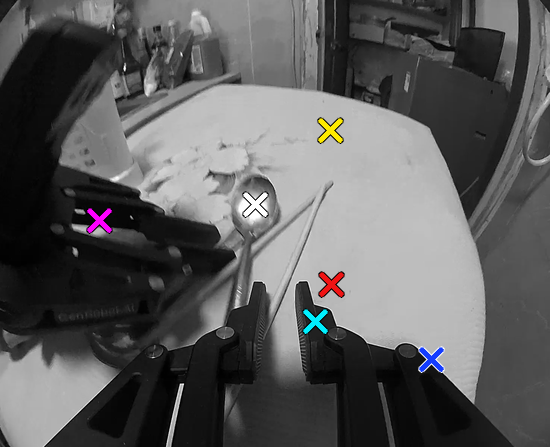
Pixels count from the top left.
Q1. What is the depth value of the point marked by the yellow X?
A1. 0.278 m.

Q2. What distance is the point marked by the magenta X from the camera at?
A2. 0.115 m.

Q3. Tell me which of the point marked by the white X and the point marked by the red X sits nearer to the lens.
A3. The point marked by the red X.

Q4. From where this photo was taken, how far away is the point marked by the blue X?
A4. 0.091 m.

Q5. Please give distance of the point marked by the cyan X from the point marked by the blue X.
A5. 0.080 m.

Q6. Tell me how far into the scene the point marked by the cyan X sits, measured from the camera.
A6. 0.088 m.

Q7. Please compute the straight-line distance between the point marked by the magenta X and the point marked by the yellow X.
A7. 0.271 m.

